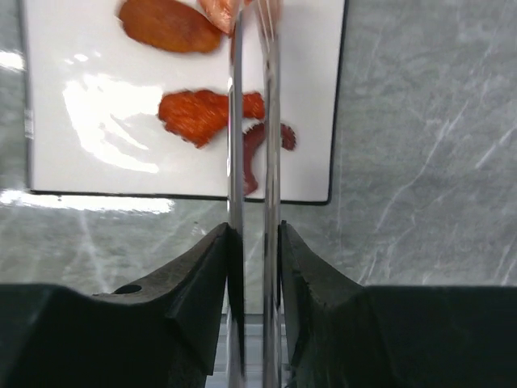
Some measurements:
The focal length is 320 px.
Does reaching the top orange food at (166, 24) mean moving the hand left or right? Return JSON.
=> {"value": "left"}
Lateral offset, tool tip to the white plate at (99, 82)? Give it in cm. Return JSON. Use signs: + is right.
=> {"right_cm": -10.9}
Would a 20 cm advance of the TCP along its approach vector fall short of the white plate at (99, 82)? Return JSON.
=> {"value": false}
